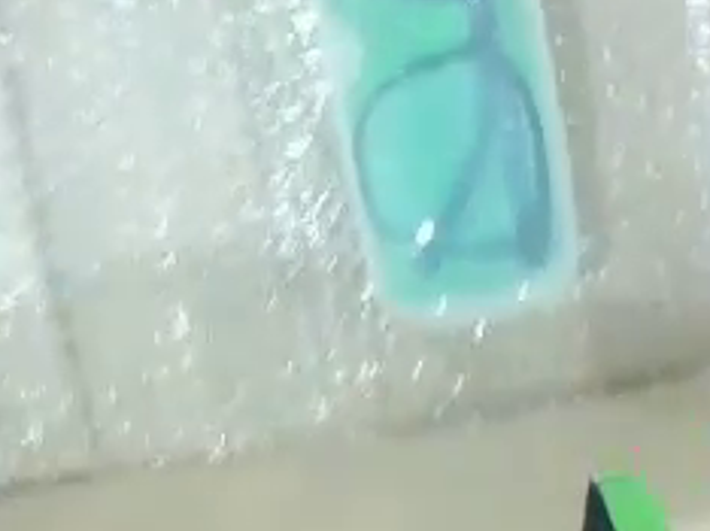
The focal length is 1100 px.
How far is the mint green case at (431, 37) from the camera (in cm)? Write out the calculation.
Real size ≈ 5.6 cm
Edge pixels: (332, 55), (541, 18)
Size in pixels = √((541 - 332)² + (55 - 18)²) = 212 px
Distance = focal length × real size / size in pixels = 1100 × 5.6 / 212 = 29.1 cm
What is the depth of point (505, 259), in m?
0.298
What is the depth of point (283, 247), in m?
0.320
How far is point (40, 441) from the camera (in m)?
0.332
